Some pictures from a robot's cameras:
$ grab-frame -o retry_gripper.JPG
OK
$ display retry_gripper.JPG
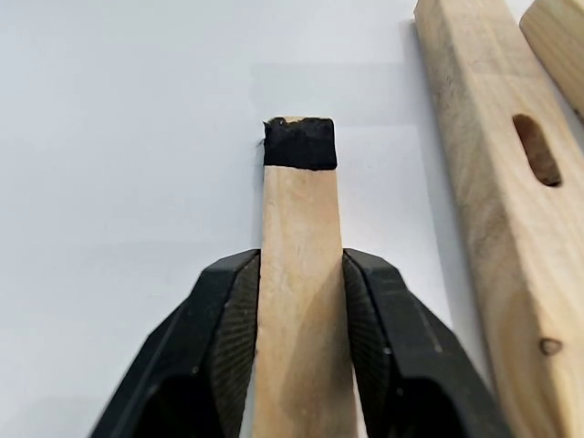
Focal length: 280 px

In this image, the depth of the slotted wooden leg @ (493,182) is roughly 9.6cm.
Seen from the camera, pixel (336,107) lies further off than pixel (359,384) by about 6.2cm.
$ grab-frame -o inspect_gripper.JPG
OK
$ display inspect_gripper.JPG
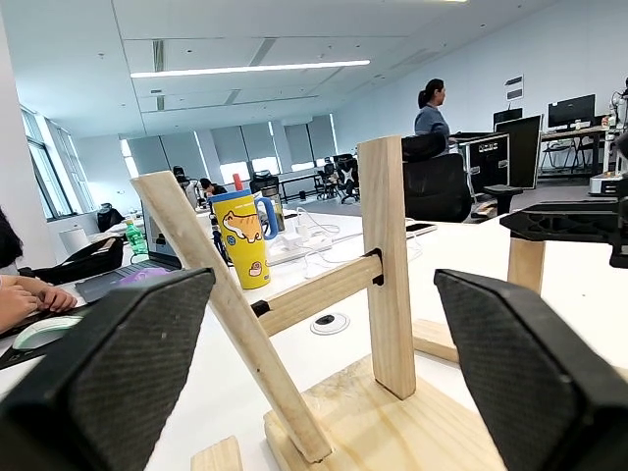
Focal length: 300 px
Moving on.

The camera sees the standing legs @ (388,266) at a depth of 24.0cm.
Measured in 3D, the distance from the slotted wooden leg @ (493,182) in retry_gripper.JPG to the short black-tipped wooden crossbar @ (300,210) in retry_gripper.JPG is 6.7cm.
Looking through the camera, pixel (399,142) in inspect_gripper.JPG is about 22.8cm away.
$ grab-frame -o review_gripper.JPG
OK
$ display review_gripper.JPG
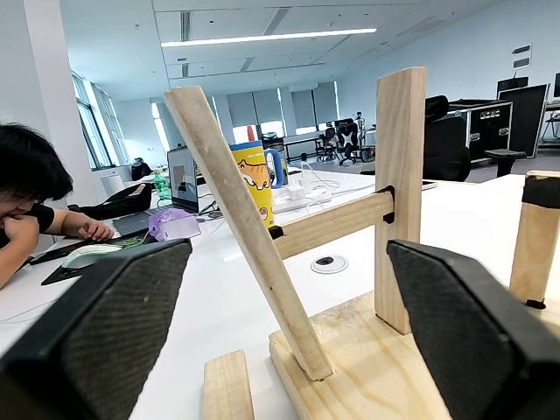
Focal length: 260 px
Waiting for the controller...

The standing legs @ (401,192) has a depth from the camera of 21.3cm.
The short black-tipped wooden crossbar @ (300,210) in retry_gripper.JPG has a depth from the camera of 9.9cm.
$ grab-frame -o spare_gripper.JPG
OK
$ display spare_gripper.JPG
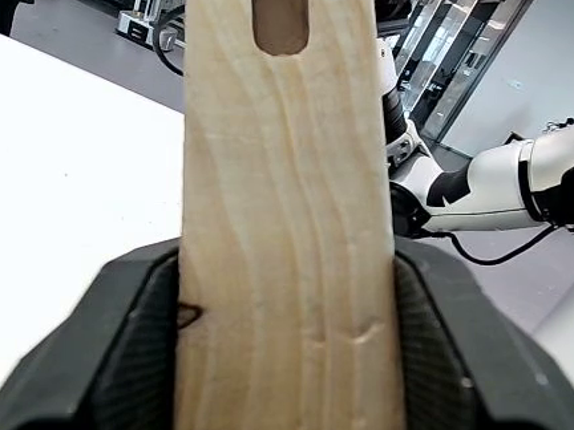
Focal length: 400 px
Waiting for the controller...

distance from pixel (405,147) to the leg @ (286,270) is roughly 31.1cm
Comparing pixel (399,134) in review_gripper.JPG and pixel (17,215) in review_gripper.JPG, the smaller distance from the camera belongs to pixel (399,134) in review_gripper.JPG.
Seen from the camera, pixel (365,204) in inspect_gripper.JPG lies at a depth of 25.0cm.
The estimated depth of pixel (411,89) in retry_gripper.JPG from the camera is 14.1cm.
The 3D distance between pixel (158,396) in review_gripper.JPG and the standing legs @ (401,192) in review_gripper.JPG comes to 27.3cm.
